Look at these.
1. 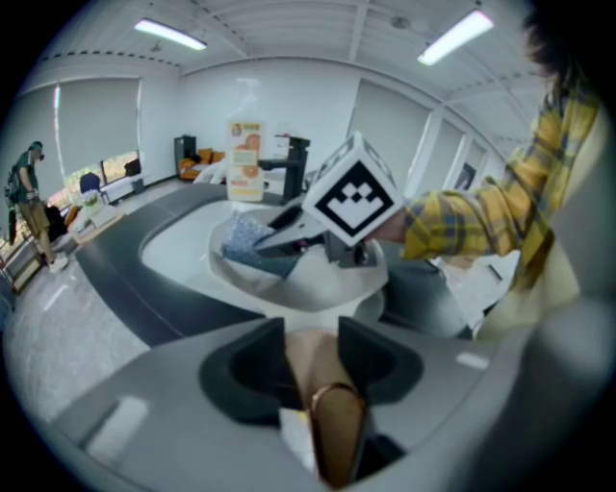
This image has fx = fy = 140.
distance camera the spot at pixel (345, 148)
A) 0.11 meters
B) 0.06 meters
A)
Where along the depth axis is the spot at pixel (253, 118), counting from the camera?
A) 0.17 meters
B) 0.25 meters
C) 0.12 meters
B)
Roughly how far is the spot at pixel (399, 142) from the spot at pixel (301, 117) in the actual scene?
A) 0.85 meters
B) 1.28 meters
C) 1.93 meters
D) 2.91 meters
C)
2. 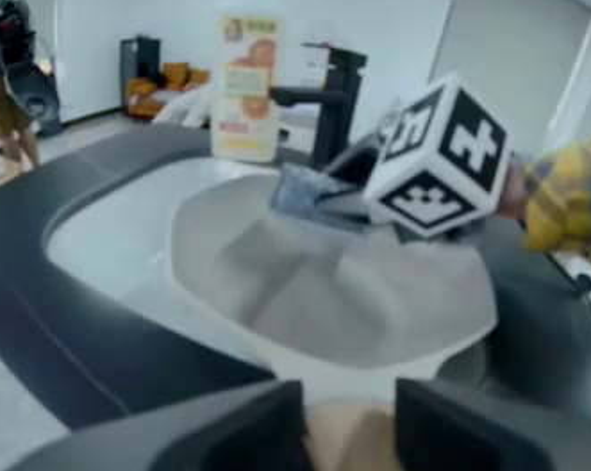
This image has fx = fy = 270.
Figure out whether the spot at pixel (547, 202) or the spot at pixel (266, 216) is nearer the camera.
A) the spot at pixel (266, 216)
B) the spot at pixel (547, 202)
B)
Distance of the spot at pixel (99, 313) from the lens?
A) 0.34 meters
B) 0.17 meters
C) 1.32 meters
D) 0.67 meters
B)
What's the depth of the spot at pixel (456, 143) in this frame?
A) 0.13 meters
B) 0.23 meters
A)
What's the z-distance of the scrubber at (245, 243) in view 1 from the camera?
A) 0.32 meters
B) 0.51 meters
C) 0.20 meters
C)
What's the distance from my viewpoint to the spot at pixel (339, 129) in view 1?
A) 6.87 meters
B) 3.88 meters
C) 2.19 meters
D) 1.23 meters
C)
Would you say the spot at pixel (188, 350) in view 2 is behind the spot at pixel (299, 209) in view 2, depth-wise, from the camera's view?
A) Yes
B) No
B)
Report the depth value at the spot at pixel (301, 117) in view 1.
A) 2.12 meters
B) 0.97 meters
A)
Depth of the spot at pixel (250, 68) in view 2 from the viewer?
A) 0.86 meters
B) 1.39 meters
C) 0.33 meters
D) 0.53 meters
C)
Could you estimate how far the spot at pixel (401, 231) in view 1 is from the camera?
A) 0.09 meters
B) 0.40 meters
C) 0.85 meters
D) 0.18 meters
D)
